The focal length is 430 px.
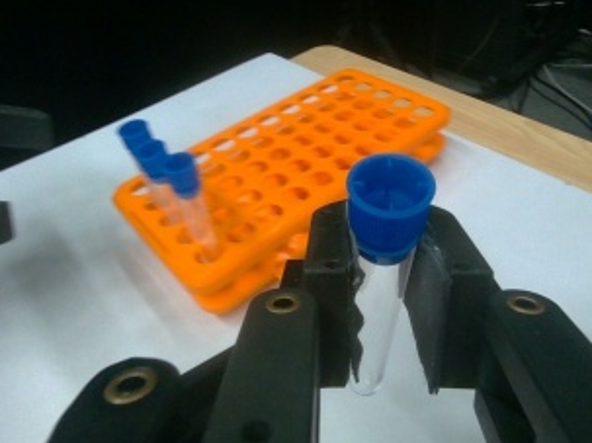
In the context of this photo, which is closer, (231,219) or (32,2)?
(231,219)

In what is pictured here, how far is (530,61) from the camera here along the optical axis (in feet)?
4.948

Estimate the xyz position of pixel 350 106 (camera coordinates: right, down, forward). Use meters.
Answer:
(0.046, -0.096, 0.351)

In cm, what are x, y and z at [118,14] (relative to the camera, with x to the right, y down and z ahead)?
(-39.1, -46.1, 97.4)

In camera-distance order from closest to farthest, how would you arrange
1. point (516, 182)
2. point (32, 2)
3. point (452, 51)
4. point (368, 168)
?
point (368, 168), point (516, 182), point (32, 2), point (452, 51)

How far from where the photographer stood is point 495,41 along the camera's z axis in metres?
1.339

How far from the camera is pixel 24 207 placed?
0.395 m

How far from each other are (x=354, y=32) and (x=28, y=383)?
1475 mm

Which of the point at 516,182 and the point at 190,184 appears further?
the point at 516,182

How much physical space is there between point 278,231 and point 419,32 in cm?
135.7

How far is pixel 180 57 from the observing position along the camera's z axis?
1.142m

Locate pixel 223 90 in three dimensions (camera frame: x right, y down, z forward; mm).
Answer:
(-82, -152, 502)

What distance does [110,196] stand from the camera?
0.390m

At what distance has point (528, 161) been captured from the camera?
37.3 centimetres

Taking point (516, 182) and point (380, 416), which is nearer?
point (380, 416)

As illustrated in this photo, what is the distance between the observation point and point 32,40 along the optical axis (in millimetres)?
864

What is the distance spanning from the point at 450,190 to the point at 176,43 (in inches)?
39.16

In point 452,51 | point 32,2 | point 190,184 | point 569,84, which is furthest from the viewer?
point 569,84

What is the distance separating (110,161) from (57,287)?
152 millimetres

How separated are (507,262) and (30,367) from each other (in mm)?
312

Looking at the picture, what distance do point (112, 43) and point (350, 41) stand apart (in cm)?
83.0

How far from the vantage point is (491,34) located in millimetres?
1311

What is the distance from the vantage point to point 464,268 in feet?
0.219
